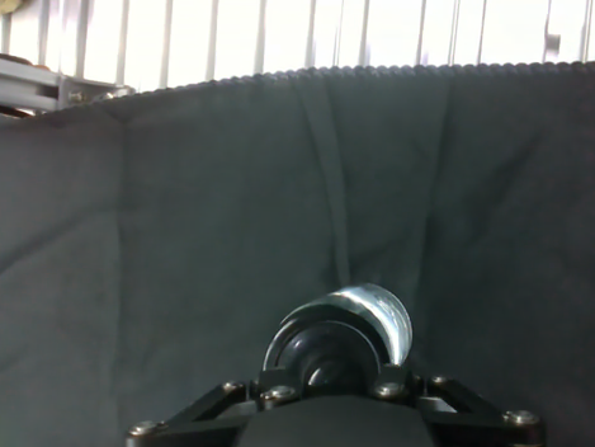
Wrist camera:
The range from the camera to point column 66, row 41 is 48 centimetres.
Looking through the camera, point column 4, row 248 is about 50 centimetres away.
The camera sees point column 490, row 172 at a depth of 35 centimetres.
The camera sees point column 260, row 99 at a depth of 41 centimetres.
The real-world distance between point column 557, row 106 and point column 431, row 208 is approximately 10 centimetres.
